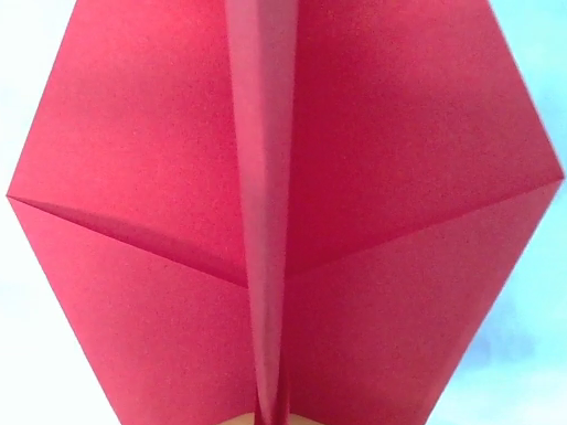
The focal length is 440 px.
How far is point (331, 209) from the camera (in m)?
0.097
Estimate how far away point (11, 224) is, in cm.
11.9
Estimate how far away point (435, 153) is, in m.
0.098
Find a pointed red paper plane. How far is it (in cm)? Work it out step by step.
Location: (310, 187)
Edges: (30, 242), (526, 242)
Apparent span = 526 - 30 = 496 px
Real span ~ 11.5 cm
Depth = focal length * real span / apparent span = 440 * 11.5 / 496 = 10.2 cm
